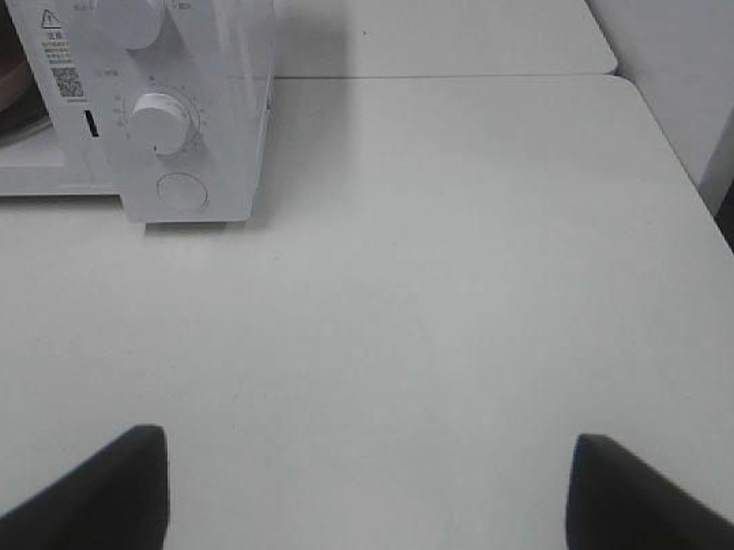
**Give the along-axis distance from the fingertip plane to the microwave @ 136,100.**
0.358 metres

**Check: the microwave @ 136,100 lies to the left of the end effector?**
yes

